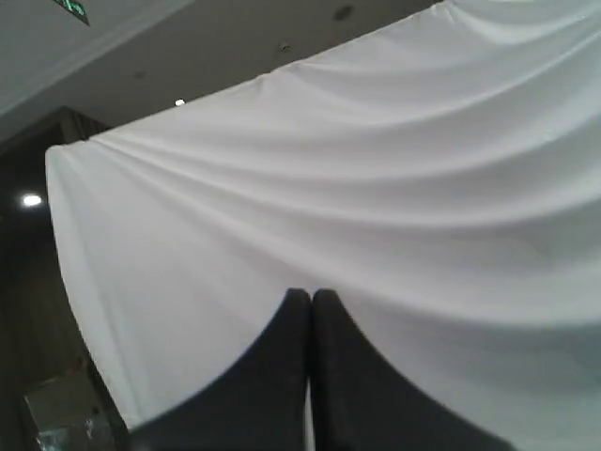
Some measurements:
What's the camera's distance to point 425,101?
116.4 cm
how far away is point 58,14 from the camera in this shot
223.7 cm
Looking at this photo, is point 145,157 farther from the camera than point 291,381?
yes
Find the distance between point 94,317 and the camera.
123.1 cm
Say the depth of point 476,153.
112.8 cm
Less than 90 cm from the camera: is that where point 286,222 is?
no
